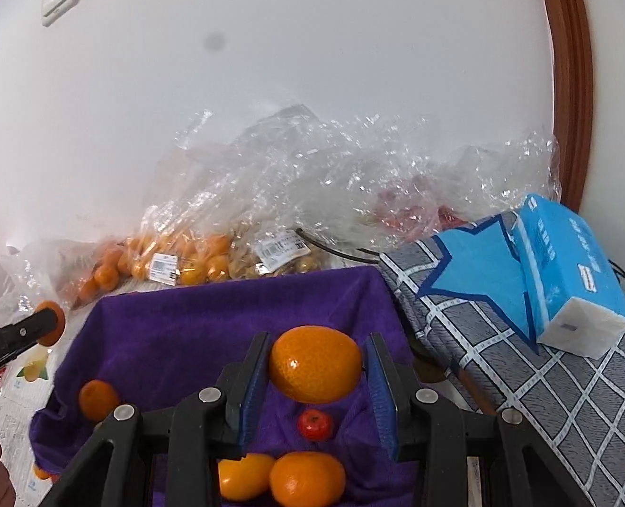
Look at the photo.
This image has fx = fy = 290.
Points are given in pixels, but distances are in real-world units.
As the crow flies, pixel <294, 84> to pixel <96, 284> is 401mm.
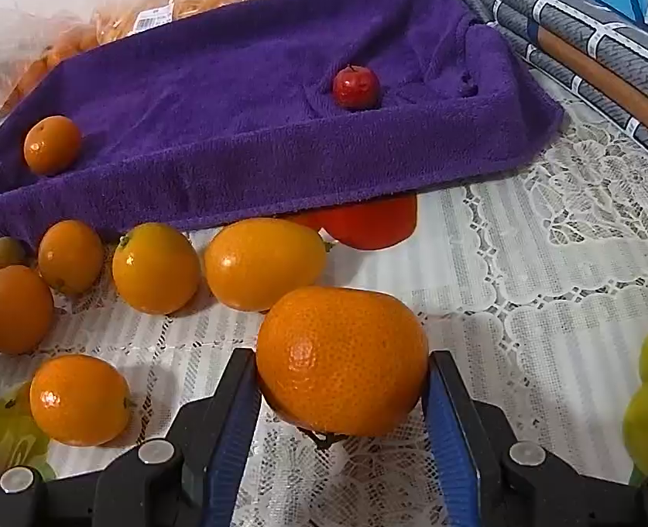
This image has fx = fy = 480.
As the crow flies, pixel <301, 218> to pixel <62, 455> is 134mm.
